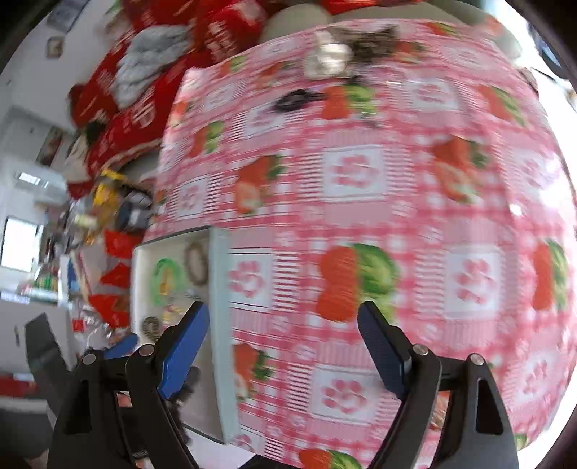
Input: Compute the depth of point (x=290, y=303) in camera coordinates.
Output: It's roughly 234 millimetres from the lens.
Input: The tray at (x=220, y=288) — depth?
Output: The depth is 251 millimetres.
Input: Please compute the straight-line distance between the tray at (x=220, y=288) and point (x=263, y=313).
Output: Best guess: 58 millimetres.
